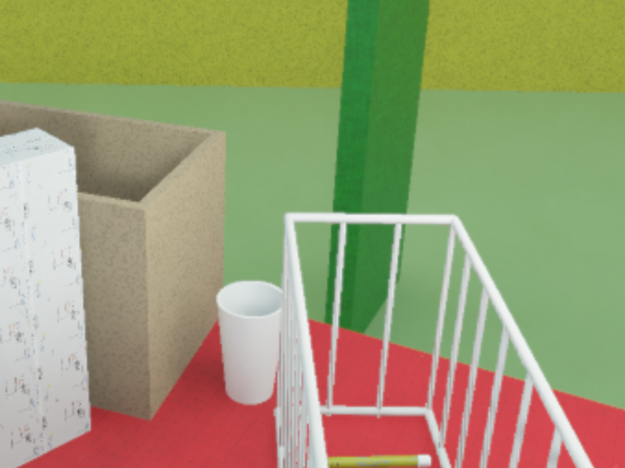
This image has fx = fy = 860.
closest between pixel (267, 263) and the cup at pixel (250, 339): the cup at pixel (250, 339)
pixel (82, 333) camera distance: 74.0 cm
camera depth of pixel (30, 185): 64.5 cm
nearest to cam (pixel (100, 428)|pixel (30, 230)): pixel (30, 230)
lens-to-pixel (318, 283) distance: 258.1 cm
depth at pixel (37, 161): 64.2 cm
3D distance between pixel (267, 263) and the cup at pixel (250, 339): 187.5 cm
